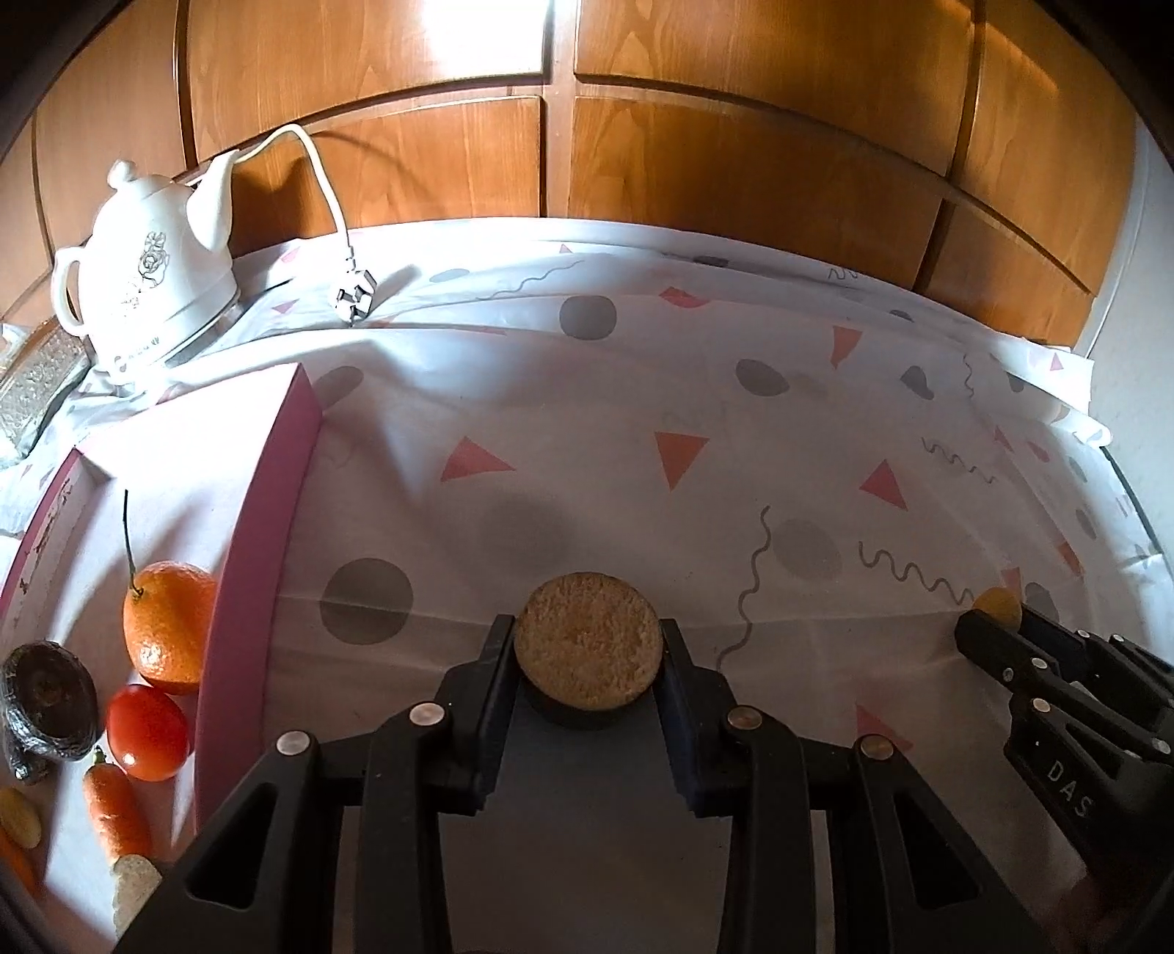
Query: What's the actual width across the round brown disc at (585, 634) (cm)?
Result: 3.4cm
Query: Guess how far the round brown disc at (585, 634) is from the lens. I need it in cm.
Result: 10.1cm
